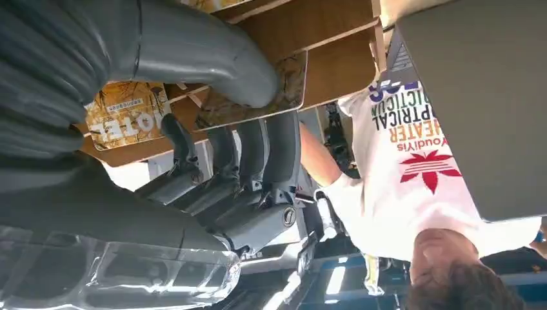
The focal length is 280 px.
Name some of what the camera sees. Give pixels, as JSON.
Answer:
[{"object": "patterned card", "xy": [289, 81]}]

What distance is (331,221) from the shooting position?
216.1cm
